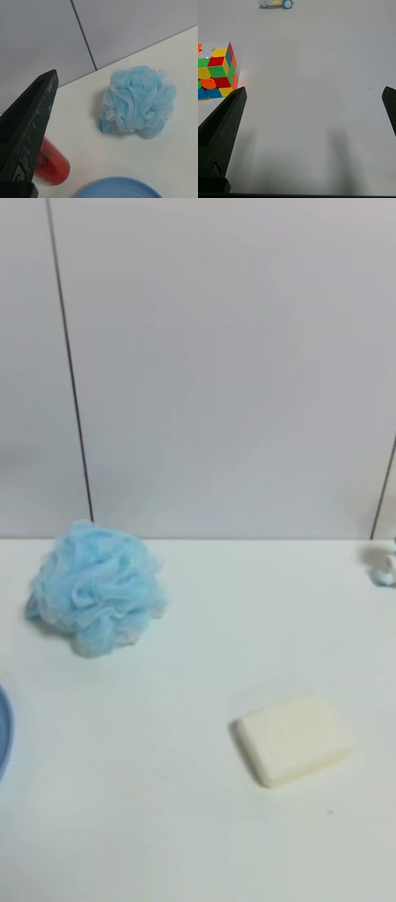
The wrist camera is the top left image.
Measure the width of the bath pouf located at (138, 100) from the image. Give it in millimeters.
133 millimeters

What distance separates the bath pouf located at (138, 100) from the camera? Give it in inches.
15.3 inches

